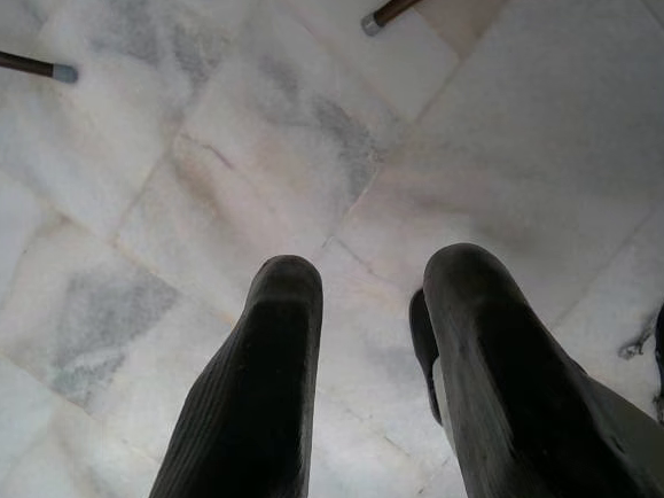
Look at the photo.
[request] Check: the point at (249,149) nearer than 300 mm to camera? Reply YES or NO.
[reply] NO.
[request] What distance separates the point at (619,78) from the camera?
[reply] 611 mm.
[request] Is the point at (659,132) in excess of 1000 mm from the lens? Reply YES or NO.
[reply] NO.
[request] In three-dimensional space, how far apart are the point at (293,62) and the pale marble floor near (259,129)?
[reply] 103 mm.
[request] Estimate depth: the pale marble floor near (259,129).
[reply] 678 mm.
